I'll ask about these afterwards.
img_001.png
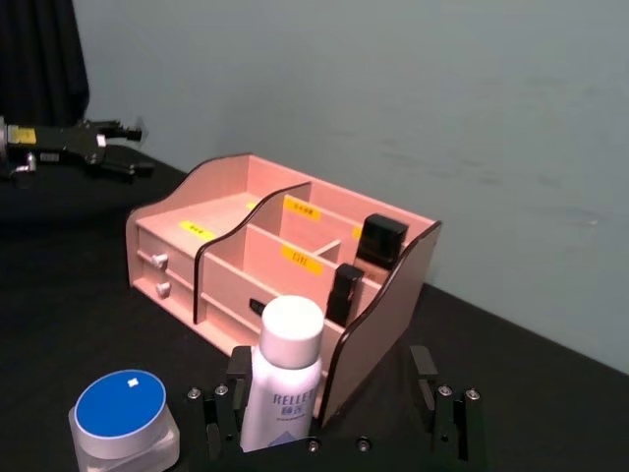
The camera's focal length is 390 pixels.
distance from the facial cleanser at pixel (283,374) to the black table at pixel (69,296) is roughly 322 mm
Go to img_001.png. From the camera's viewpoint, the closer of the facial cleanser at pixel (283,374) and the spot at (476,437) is the spot at (476,437).
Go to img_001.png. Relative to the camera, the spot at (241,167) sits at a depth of 526 mm.
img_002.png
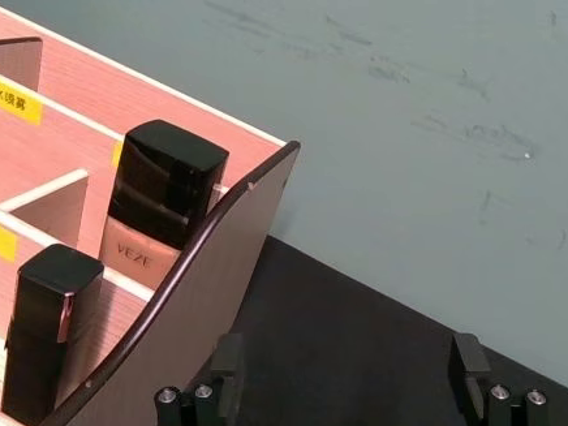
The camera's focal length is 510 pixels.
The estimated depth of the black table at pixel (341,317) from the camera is 387 mm.
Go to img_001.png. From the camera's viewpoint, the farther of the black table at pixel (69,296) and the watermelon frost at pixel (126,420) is the black table.
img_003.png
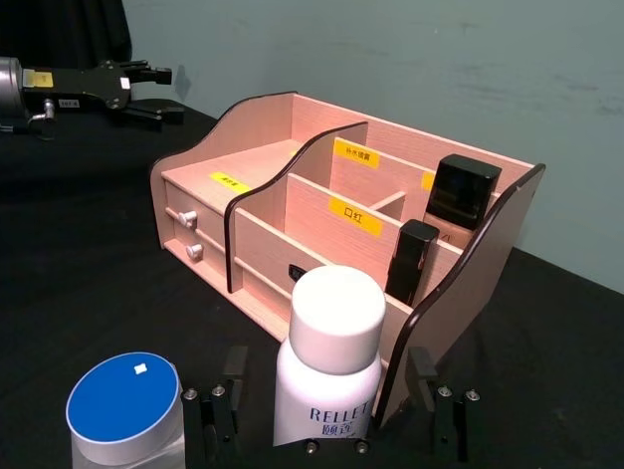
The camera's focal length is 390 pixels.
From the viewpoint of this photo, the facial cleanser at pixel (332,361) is 139 mm away.
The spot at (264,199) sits 326 mm from the camera.
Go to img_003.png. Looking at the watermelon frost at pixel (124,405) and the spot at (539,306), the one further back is the spot at (539,306).
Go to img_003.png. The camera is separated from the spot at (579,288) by 401 mm.
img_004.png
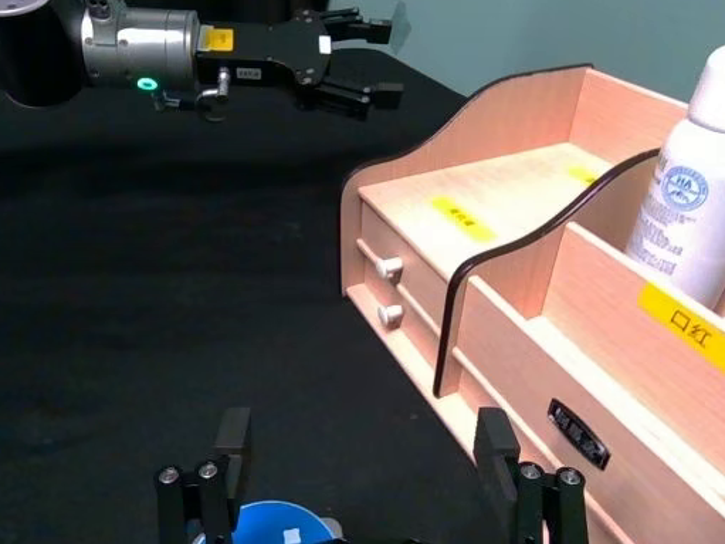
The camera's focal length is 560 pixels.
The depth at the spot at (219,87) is 380 mm.
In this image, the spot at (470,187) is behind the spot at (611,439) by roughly 143 mm.
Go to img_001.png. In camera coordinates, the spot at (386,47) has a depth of 523 mm.
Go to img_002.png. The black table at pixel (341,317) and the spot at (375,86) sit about 176 mm from each other.
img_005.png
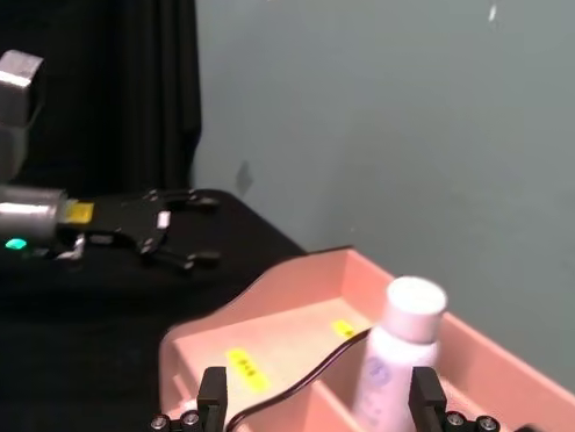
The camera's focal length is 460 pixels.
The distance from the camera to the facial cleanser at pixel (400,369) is 260 mm.
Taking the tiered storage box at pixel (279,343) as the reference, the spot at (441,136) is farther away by 125 mm.
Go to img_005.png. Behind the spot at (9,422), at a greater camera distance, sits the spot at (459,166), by 113 mm.
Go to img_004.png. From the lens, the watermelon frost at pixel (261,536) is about 199 mm away.
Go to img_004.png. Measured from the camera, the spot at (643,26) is 483 mm away.
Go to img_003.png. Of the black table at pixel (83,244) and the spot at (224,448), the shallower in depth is the spot at (224,448).
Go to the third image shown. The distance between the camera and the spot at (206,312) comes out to 334 mm.
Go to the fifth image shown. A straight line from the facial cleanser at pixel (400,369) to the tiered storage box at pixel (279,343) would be 141 mm long.
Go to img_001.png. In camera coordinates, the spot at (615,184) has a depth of 417 mm.
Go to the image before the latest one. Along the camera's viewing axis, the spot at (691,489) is 181 mm out.
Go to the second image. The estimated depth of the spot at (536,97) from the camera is 343 mm.
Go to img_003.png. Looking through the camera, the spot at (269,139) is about 451 mm away.
